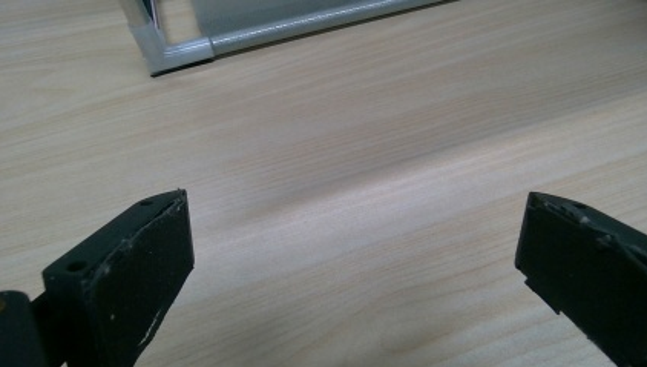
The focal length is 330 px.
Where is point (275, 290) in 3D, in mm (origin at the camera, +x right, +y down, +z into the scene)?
(-18, 40, 125)

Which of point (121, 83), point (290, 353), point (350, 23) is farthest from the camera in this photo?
point (350, 23)

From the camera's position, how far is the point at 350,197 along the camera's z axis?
0.477ft

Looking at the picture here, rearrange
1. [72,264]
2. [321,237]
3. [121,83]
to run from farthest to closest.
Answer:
[121,83]
[321,237]
[72,264]

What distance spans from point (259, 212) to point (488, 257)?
0.310 feet

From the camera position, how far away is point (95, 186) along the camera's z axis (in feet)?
0.490

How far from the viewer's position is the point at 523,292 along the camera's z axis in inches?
4.89

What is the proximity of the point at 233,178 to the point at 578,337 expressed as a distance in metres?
0.146

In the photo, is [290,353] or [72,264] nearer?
[72,264]

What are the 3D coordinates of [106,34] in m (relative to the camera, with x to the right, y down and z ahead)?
(-0.134, -0.092, 0.204)

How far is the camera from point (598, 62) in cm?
18.8

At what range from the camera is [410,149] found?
15.8 centimetres

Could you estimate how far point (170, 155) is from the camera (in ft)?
0.516

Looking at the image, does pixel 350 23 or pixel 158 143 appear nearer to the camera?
pixel 158 143

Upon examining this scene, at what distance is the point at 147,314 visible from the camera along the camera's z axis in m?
0.070

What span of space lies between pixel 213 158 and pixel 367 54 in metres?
0.105

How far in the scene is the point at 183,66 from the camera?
188 millimetres

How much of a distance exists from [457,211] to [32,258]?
0.175 metres

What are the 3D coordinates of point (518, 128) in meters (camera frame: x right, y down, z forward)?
(0.097, -0.027, 0.164)

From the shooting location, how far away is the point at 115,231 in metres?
0.067

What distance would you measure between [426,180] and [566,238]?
7.7 cm

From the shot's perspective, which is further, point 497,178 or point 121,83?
point 121,83

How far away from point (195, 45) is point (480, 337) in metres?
0.193
